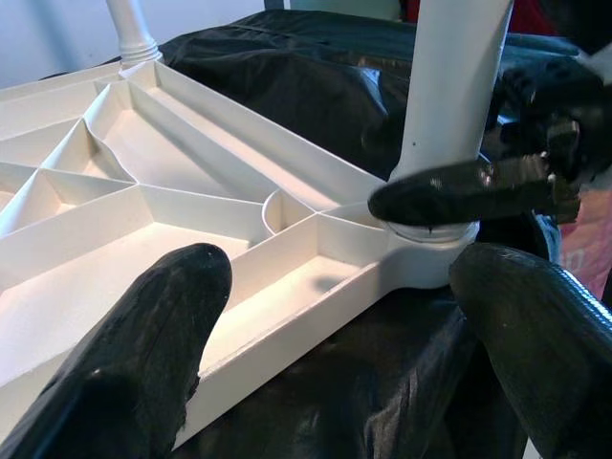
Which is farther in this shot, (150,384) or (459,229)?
(459,229)

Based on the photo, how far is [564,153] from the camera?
0.153m

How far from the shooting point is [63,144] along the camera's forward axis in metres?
0.297

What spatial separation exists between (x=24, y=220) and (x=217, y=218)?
0.404 ft

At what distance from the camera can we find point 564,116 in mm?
157

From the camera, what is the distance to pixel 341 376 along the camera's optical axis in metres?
0.175

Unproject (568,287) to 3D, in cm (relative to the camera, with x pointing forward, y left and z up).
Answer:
(7.1, -4.6, -1.0)

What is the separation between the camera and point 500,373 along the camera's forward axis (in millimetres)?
82

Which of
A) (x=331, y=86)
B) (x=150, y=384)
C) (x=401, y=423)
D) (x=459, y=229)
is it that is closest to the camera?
(x=150, y=384)

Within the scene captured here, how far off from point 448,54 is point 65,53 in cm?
62.6

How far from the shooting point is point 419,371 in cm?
17.6

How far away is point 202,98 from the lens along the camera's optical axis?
38.8cm

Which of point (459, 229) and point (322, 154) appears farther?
point (322, 154)

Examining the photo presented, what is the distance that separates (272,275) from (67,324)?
0.354ft

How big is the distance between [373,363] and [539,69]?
154 millimetres

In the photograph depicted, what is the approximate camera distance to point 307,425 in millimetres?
159

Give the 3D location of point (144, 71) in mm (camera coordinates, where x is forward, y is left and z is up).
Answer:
(447, 203, 190)

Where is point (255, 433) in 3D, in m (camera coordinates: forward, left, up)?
(0.158, 0.025, -0.084)

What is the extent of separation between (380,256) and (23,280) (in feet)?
0.679

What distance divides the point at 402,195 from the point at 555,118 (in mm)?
71

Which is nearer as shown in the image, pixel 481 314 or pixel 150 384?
pixel 150 384

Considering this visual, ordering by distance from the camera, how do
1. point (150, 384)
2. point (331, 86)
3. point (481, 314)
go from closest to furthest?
point (150, 384)
point (481, 314)
point (331, 86)

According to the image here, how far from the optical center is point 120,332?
0.062 m
